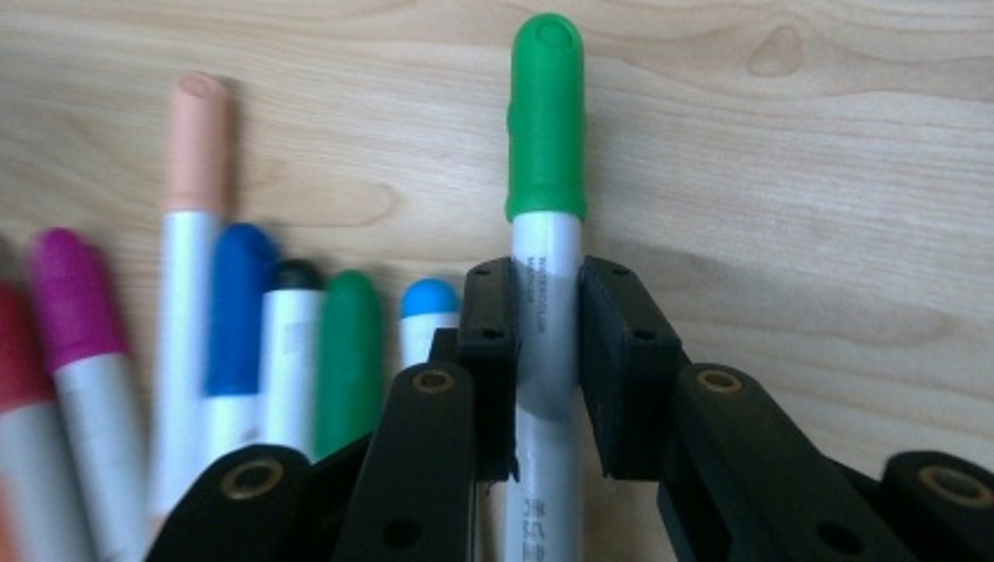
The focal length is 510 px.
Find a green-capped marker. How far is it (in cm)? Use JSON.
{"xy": [545, 151], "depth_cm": 9.8}
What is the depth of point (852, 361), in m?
0.11
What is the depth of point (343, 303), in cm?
12.8
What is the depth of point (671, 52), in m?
0.13
